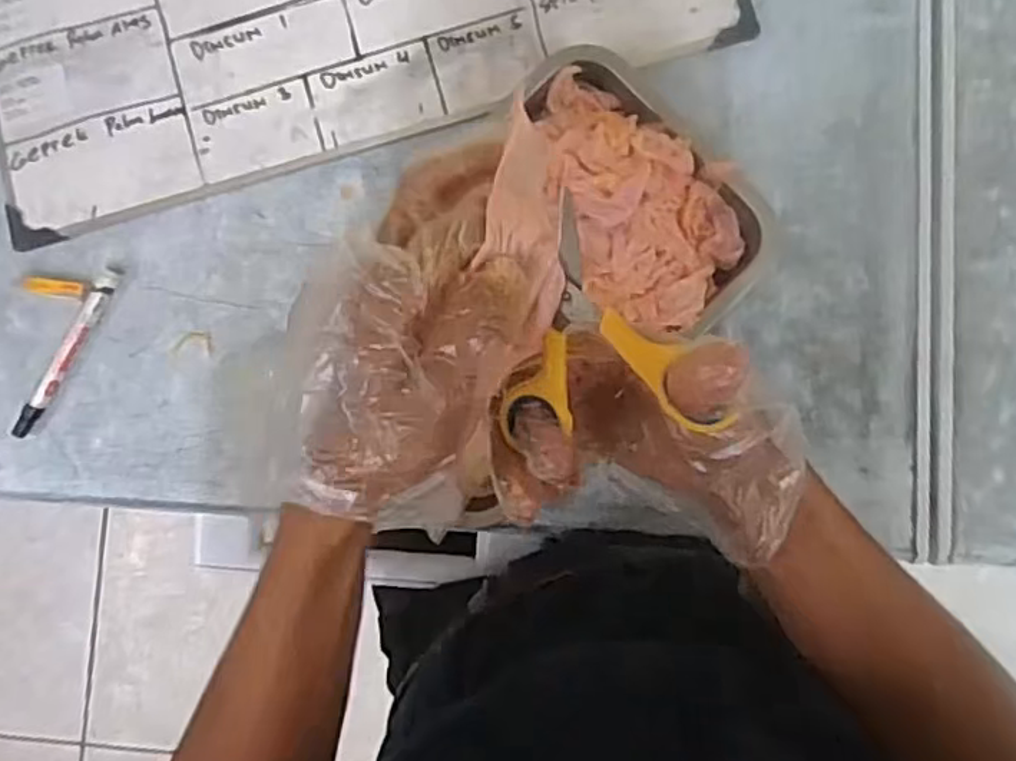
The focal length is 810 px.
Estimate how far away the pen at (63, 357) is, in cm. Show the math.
Edge pixels: (109, 268), (16, 440)
Real size across the line of sight ≈ 15.0 cm
Apparent size = √((109 − 16)² + (440 − 268)²) = 196 px
Distance = focal length × real size / apparent size = 810 × 15.0 / 196 = 62.0 cm
